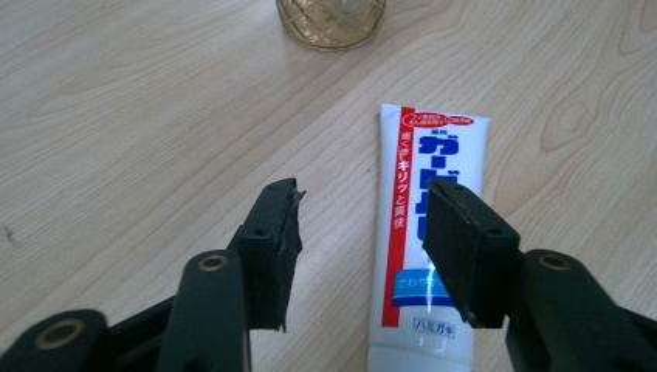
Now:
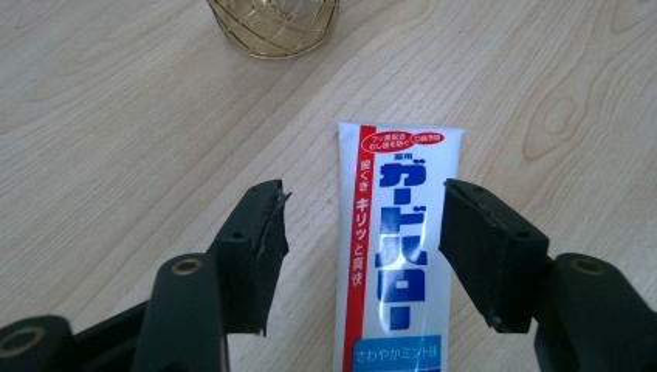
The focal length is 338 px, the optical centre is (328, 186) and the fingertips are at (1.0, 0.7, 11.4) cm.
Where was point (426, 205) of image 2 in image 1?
[460, 170]
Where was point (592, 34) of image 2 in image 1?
[602, 54]
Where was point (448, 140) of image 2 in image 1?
[477, 124]
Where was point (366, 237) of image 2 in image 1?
[407, 190]
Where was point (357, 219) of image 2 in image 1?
[399, 176]
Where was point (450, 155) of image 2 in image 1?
[478, 137]
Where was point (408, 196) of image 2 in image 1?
[443, 162]
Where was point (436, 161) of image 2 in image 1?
[466, 139]
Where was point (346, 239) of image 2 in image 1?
[387, 194]
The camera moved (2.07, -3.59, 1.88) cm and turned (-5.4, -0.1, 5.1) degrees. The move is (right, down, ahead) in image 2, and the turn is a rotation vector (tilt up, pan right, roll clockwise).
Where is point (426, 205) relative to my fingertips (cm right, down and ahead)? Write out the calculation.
Match in image 1: (460, 170)
Lens distortion: small
Corrected for the turn = (460, 170) rotated by (5.4, 0.1, -5.1) degrees = (459, 126)
Parallax in y = 126 − 205 = -79 px
Pixels from centre = 126 − 186 = -60 px
Depth = (focal length × move down − pixels from centre × move ahead) ÷ parallax = (338 × (-3.59) − (-60) × 1.88) ÷ (-79) = (-1213.42 − (-112.8)) ÷ (-79) = -1100.62 ÷ (-79) = 13.9 cm
Right of the camera = (x − centre x) × depth ÷ focal length = (426 − 328) × 13.9 ÷ 338 = 4.0 cm
Down from the camera = (y − centre y) × depth ÷ focal length = (205 − 186) × 13.9 ÷ 338 = 0.8 cm
Offset = (right, down, depth) − fingertips = (4.0, 0.8, 13.9) − (1.0, 0.7, 11.4) = (3.0, 0.1, 2.5) cm
Between the fingers? no
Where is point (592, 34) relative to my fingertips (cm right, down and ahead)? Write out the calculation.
Match in image 1: (602, 54)
Lens distortion: small
Corrected for the turn = (602, 54) rotated by (5.4, 0.1, -5.1) degrees = (601, -10)
Parallax in y = -10 − 34 = -44 px
Pixels from centre = -10 − 186 = -196 px
Depth = (focal length × move down − pixels from centre × move ahead) ÷ parallax = (338 × (-3.59) − (-196) × 1.88) ÷ (-44) = (-1213.42 − (-368.48)) ÷ (-44) = -844.94 ÷ (-44) = 19.2 cm
Right of the camera ≈ 15.2 cm
Down from the camera ≈ -8.7 cm
Offset = (right, down, depth) − fingertips = (15.2, -8.7, 19.2) − (1.0, 0.7, 11.4) = (14.2, -9.4, 7.8) cm
Between the fingers? no
